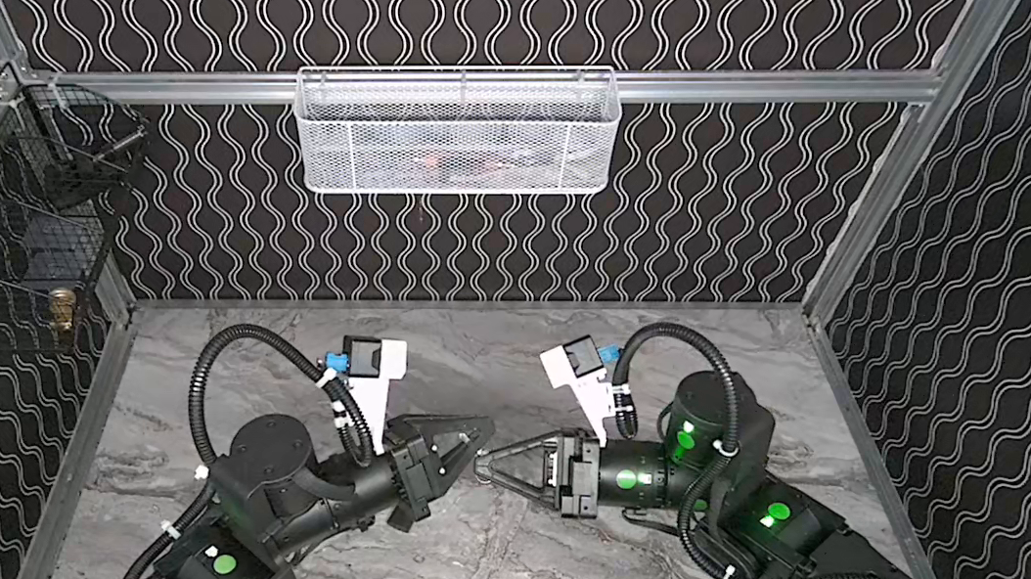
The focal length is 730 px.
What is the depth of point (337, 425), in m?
0.57
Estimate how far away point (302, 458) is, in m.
0.50
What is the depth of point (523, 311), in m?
1.24
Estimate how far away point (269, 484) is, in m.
0.49
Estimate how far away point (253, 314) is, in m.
1.21
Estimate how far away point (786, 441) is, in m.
1.06
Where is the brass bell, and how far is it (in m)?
(61, 298), 0.823 m
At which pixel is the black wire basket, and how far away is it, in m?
(5, 261), 0.942 m
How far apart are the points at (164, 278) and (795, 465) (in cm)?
102.3
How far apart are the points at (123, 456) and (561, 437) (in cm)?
70.7
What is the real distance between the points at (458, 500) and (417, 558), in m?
0.10
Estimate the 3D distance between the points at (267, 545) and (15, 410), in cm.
62.1
